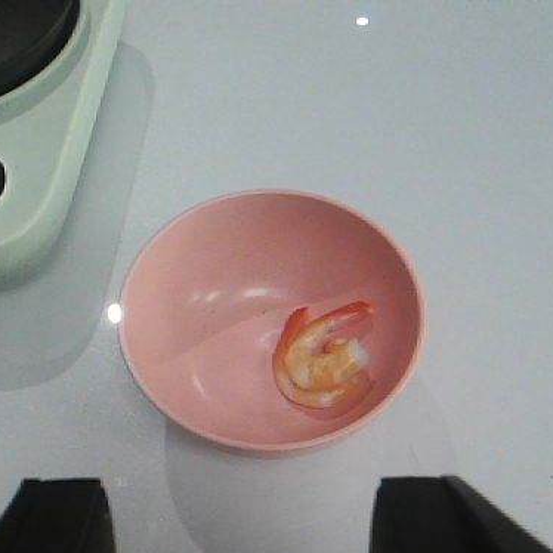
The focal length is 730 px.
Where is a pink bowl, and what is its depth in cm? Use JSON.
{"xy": [201, 252], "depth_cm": 35.8}
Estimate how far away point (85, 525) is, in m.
0.10
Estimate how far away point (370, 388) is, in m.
0.33
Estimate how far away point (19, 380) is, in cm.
37.4
